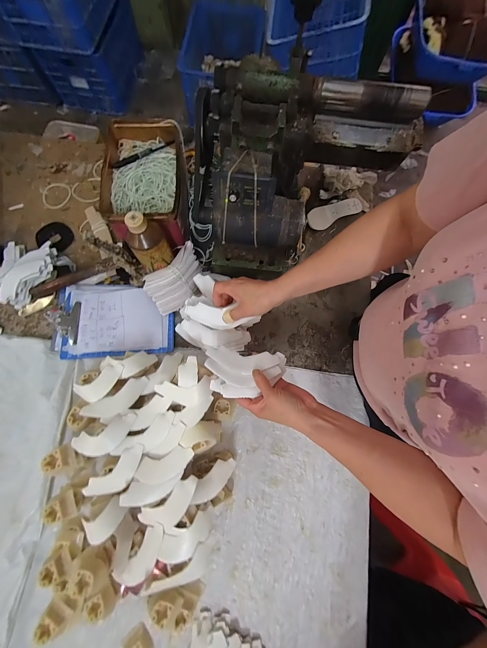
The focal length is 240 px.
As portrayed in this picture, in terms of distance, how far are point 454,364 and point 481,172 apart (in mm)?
153

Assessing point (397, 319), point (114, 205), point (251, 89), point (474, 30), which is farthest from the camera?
point (474, 30)

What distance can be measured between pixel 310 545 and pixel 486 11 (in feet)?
9.03

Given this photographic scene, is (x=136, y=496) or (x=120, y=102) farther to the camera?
(x=120, y=102)

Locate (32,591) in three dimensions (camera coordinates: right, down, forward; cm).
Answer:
(-35.7, 45.2, 41.0)

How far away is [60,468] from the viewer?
1.293 ft

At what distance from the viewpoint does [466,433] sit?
172mm

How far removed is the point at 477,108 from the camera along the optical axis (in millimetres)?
1657

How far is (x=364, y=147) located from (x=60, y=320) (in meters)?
0.66

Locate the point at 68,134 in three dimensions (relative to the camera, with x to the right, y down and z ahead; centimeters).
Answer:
(-77.5, -84.2, 107.6)

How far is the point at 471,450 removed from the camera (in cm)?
17.0

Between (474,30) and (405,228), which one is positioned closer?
(405,228)

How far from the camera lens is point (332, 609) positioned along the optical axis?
430mm

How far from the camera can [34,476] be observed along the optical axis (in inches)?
17.86

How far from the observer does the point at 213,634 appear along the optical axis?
0.41m

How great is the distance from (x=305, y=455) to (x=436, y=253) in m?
0.43

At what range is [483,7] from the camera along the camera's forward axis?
56.12 inches

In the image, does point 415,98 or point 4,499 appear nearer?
point 415,98

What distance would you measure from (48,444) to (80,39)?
186.2 centimetres

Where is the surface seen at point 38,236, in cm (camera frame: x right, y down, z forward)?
(-49.0, -21.0, 58.0)

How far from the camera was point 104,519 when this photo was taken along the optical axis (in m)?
0.38

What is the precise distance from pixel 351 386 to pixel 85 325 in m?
0.58

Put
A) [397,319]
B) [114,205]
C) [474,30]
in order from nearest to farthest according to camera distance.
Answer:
[397,319], [114,205], [474,30]
